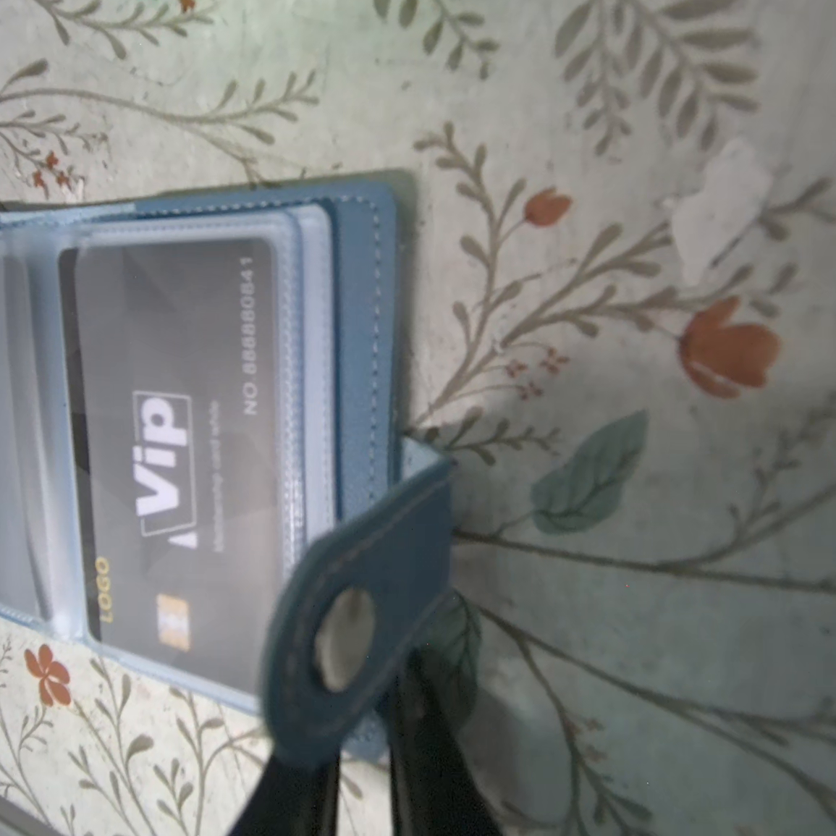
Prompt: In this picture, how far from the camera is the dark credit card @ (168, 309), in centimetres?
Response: 9.5 centimetres

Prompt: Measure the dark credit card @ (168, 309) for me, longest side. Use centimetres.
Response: 8.6 centimetres

